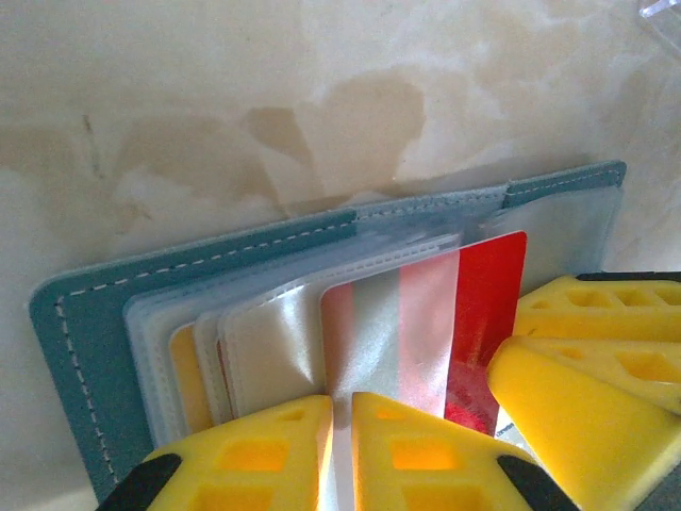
Depth difference? the point at x=583, y=67 vs. the point at x=298, y=215. In millimeters, please. Roughly is fine. Digits only.
=> 29
Depth difference? the point at x=419, y=118 vs. the point at x=130, y=306. In millimeters, please. Roughly is fine. Digits only.
=> 22
Let me know the depth of the point at x=625, y=421. In millimeters, please. Roughly is fine. Digits only.
=> 81
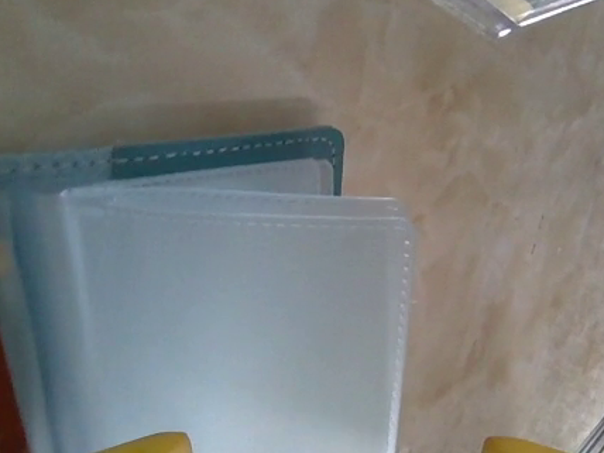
Depth difference? the point at x=522, y=421 vs. the point at x=504, y=261. In millimeters, please. Roughly is fine. Digits only.
=> 80
Depth difference? the point at x=556, y=61 vs. the point at x=19, y=52. In millimeters, please. Roughly is fine. Digits only.
=> 148
Let me know the depth of the point at x=487, y=400. In millimeters, please. Roughly is fine. Digits only.
=> 275
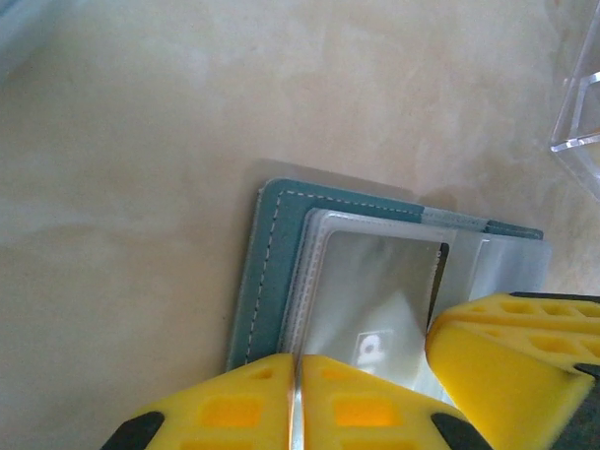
Depth difference? the point at x=382, y=274 vs. the point at x=157, y=387. In millimeters, please. Roughly is fine. Digits only.
=> 27
Depth difference? the point at x=488, y=80 vs. the point at x=275, y=115. In millimeters, please. Roughly is fine. Digits only.
=> 50
Let me know the depth of the point at x=161, y=365. In millimeters, please. Roughly is fine. Digits only.
=> 82
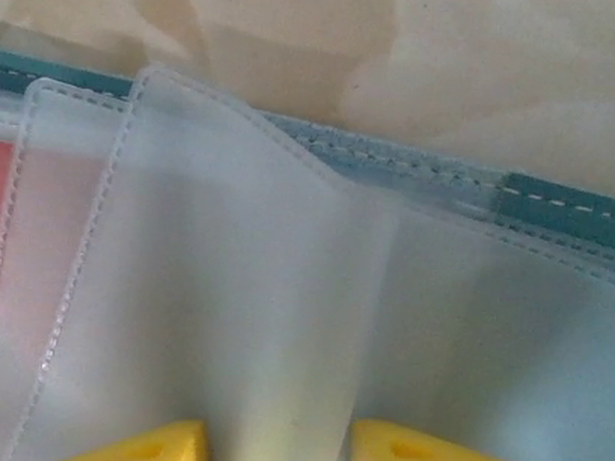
Let me know the depth of the point at x=165, y=199. In millimeters, please. Roughly is fine. Digits only.
=> 85
